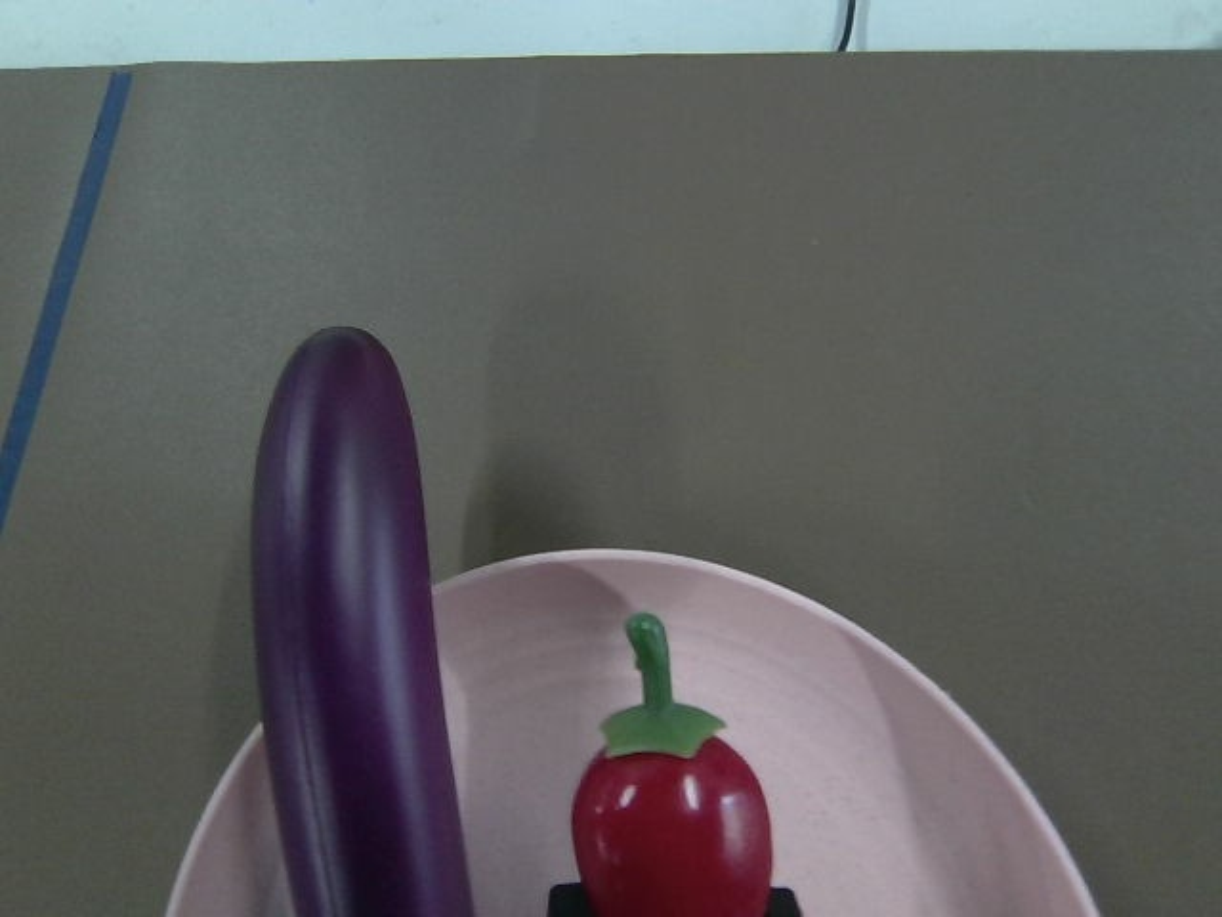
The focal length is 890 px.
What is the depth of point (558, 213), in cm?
29.4
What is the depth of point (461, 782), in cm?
24.3
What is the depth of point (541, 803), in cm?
23.8
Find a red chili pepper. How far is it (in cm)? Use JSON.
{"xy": [673, 835], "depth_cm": 13.6}
